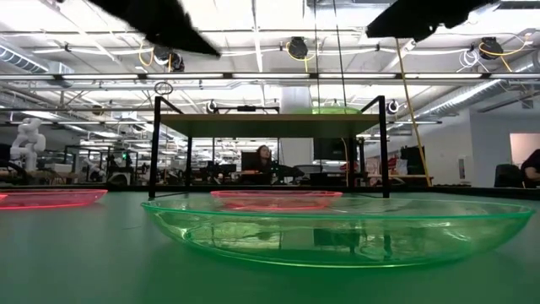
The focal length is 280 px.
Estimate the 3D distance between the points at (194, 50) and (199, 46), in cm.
0.9
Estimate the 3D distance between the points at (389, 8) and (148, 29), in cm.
30.0
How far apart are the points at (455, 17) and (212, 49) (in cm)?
29.1
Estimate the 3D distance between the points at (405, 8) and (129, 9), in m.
0.28
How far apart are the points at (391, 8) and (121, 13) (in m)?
0.28
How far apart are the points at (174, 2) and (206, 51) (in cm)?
6.5
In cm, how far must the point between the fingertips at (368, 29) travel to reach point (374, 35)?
1.4
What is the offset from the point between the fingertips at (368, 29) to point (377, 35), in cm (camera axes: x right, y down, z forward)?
1.4, 0.3, 0.9
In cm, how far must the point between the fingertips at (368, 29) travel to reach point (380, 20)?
2.0
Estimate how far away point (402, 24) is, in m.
0.28
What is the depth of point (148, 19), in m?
0.33
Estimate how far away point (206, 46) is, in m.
0.36
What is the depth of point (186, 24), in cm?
34.2
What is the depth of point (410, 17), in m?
0.28
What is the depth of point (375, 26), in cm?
29.6
